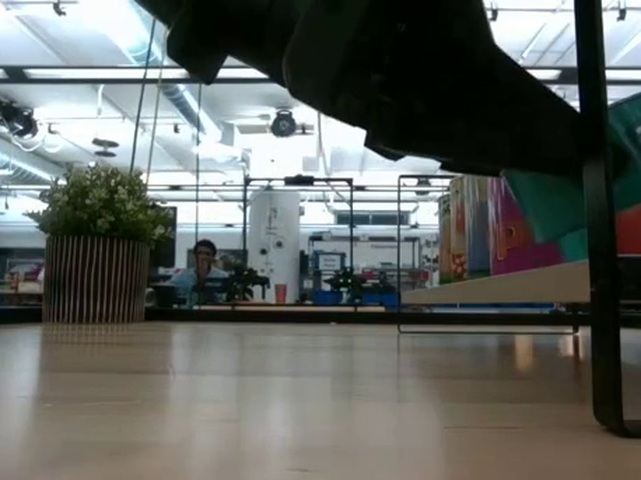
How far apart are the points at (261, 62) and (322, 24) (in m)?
0.11
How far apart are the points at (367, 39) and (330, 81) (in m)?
0.02
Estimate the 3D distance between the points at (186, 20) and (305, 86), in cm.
14.2
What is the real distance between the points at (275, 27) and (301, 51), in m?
0.09
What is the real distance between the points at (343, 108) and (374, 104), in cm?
7.2
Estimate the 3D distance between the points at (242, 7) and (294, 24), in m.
0.10
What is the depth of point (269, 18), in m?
0.21
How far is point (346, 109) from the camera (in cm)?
13.9
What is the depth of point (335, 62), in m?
0.12
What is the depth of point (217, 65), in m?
0.26
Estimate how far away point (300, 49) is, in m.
0.13
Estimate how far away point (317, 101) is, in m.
0.13
